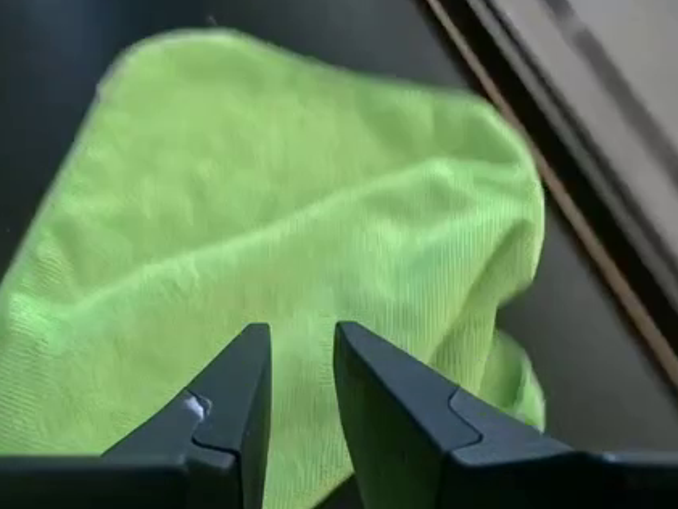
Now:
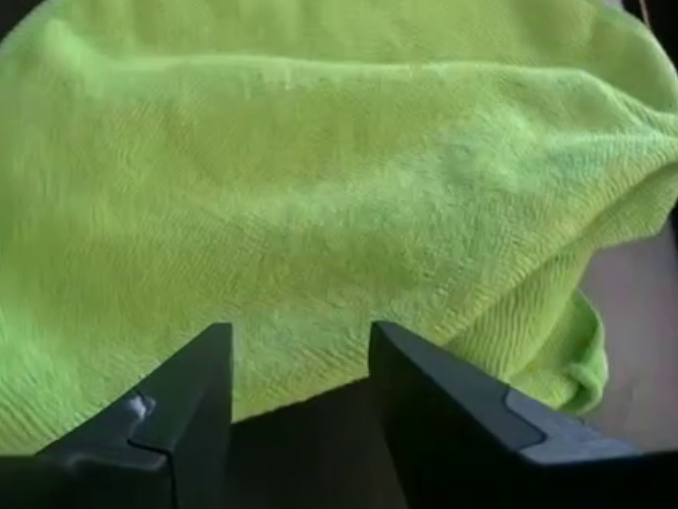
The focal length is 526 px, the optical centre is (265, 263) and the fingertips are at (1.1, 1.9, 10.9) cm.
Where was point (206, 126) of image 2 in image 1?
[147, 336]
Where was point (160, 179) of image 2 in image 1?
[125, 394]
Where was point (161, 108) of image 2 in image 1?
[109, 337]
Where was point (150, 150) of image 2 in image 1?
[111, 375]
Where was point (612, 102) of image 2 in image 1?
[459, 183]
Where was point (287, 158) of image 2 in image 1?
[217, 337]
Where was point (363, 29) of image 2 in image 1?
[248, 199]
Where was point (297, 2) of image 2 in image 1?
[189, 195]
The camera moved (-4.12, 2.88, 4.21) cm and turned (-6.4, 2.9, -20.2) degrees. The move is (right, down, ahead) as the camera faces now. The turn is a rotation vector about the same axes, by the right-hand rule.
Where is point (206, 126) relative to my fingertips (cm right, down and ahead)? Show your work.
In image 1: (147, 336)
Lens distortion: small
Corrected for the turn = (147, 336) rotated by (6.4, -2.9, 20.2) degrees = (112, 228)
Disparity in y = 228 − 126 = 102 px
Pixels from centre = 228 − 263 = -35 px
Depth = (focal length × move down − pixels from centre × move ahead) ÷ disparity = (526 × 2.88 − (-35) × 4.21) ÷ 102 = (1514.88 − (-147.35)) ÷ 102 = 1662.23 ÷ 102 = 16.3 cm
Right of the camera = (x − centre x) × depth ÷ focal length = (206 − 265) × 16.3 ÷ 526 = -1.8 cm
Down from the camera = (y − centre y) × depth ÷ focal length = (126 − 263) × 16.3 ÷ 526 = -4.2 cm
From the fingertips = (right, down, depth) − fingertips = (-1.8, -4.2, 16.3) − (1.1, 1.9, 10.9) = (-2.9, -6.1, 5.4) cm
Would the fingertips close on that exact spot? no
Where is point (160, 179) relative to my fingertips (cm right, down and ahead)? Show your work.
In image 1: (125, 394)
Lens distortion: small
Corrected for the turn = (125, 394) rotated by (6.4, -2.9, 20.2) degrees = (72, 275)
Disparity in y = 275 − 179 = 96 px
Pixels from centre = 275 − 263 = 12 px
Depth = (focal length × move down − pixels from centre × move ahead) ÷ disparity = (526 × 2.88 − 12 × 4.21) ÷ 96 = (1514.88 − 50.52) ÷ 96 = 1464.36 ÷ 96 = 15.3 cm
Right of the camera = (x − centre x) × depth ÷ focal length = (160 − 265) × 15.3 ÷ 526 = -3.1 cm
Down from the camera = (y − centre y) × depth ÷ focal length = (179 − 263) × 15.3 ÷ 526 = -2.4 cm
From the fingertips = (right, down, depth) − fingertips = (-3.1, -2.4, 15.3) − (1.1, 1.9, 10.9) = (-4.2, -4.3, 4.4) cm
Would the fingertips close on that exact spot? no
